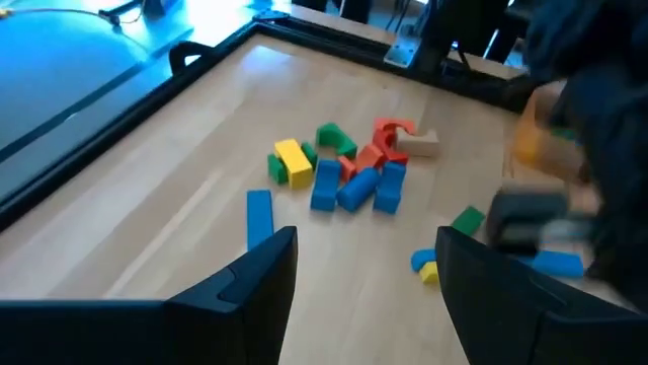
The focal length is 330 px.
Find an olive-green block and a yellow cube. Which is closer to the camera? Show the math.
Olive-green block: pixel (331, 137), depth ≈ 47.7 cm
Yellow cube: pixel (428, 273), depth ≈ 35.2 cm
Depths: 35.2 < 47.7
Closer to the camera: yellow cube
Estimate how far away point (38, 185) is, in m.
0.376
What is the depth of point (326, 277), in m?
0.358
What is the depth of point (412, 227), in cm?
41.2
